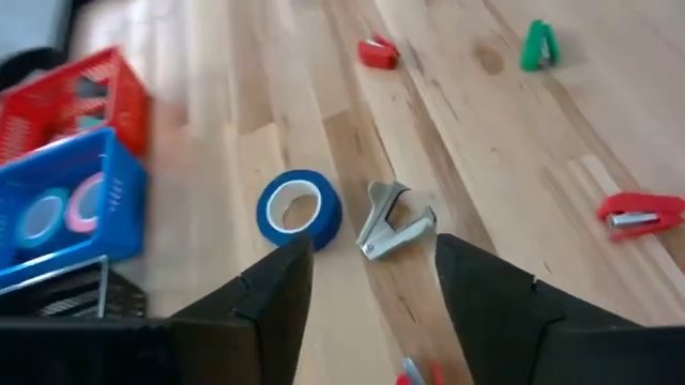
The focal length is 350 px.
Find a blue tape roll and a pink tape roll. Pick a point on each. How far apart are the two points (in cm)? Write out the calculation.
Blue tape roll: at (295, 183), depth ≈ 27.1 cm
Pink tape roll: at (87, 193), depth ≈ 32.1 cm
Difference in the image plane ≈ 20.3 cm
Depth difference = 32.1 - 27.1 = 5.0 cm
Straight-line distance = √(difference in the image plane² + depth difference²) = √(20.3² + 5.0²) = 20.9 cm
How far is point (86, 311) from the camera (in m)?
0.288
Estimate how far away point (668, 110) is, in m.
0.239
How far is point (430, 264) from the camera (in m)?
0.238
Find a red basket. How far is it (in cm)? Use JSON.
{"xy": [44, 107], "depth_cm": 39.5}
